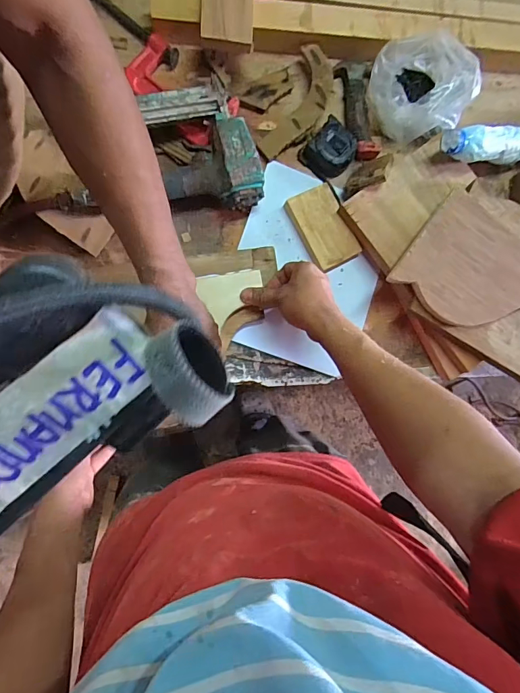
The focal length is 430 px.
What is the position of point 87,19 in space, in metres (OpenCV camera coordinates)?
(-0.125, -0.236, 0.310)

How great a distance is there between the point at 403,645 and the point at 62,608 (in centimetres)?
36.2

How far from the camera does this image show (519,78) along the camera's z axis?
0.723 meters

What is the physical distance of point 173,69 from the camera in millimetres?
623

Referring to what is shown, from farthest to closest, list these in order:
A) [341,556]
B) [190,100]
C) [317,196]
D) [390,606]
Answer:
[317,196] > [190,100] > [341,556] > [390,606]

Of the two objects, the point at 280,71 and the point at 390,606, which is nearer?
the point at 390,606

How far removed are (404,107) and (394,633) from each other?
67.7 cm

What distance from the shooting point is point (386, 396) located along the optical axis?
399 mm

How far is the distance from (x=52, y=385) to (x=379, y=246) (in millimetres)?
577

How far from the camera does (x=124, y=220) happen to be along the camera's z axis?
401mm

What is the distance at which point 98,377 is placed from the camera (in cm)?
11.4

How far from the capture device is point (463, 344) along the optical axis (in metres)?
0.617

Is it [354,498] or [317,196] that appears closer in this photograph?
[354,498]

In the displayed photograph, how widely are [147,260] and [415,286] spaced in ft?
1.185

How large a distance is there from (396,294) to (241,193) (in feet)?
0.908

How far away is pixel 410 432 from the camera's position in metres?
0.375

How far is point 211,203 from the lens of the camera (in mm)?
623

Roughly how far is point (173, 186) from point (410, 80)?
0.421 meters

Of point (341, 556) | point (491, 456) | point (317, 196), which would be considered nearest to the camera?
point (341, 556)

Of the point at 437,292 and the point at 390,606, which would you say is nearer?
the point at 390,606

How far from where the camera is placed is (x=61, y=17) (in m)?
0.297

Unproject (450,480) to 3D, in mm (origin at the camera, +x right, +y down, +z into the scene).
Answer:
(154, 108, 347)

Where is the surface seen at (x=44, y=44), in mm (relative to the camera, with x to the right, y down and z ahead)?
(-155, -217, 309)
